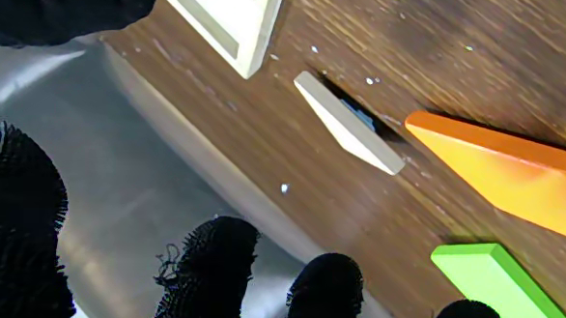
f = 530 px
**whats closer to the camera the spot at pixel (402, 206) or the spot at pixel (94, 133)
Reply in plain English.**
The spot at pixel (402, 206), by the look of it.

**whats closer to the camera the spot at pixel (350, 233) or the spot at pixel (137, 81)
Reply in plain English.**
The spot at pixel (350, 233), by the look of it.

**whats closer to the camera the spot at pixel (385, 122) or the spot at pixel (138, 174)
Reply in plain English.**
The spot at pixel (385, 122), by the look of it.

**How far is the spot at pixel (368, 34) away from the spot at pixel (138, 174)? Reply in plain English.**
Approximately 43.3 centimeters.

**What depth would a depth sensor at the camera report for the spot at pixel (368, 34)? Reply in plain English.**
20.4 centimeters or so.

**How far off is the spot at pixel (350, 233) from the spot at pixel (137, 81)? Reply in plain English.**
About 33.0 centimeters, straight-line.

